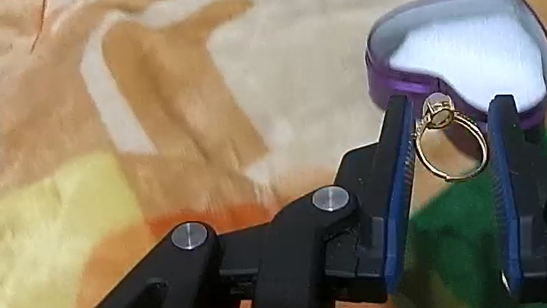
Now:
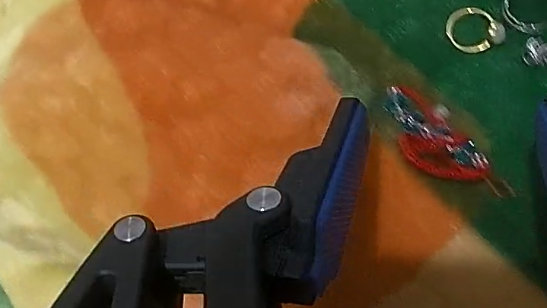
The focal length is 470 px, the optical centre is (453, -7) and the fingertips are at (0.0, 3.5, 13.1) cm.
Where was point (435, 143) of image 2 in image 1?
out of view
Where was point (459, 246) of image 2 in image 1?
out of view
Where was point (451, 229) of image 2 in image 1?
out of view
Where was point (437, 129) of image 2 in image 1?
out of view
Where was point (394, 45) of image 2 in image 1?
[454, 289]
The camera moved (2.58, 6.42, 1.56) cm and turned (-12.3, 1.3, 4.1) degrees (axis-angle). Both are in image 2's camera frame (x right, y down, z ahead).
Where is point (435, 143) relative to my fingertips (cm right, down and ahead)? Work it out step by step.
Same point in image 1: out of view, so can't triangulate
Depth by eye ≈ 14.4 cm
Right of the camera = (x − centre x) × depth / focal length = (435 − 453) × 14.4 / 470 = -0.6 cm
Down from the camera = (y − centre y) × depth / focal length = (143 − (-7)) × 14.4 / 470 = 4.6 cm
Offset = (right, down, depth) − fingertips = (-0.6, 4.6, 14.4) − (0.0, 3.5, 13.1) = (-0.6, 1.1, 1.3) cm
Between the fingers? maybe
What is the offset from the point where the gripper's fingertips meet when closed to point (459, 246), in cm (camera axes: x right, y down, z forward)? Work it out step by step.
Same point in image 1: out of view, so can't triangulate
Depth by eye ≈ 11.8 cm
Right of the camera ≈ 0.2 cm
Down from the camera ≈ 7.1 cm
Offset = (right, down, depth) − fingertips = (0.2, 7.1, 11.8) − (0.0, 3.5, 13.1) = (0.2, 3.6, -1.3) cm
Between the fingers? no
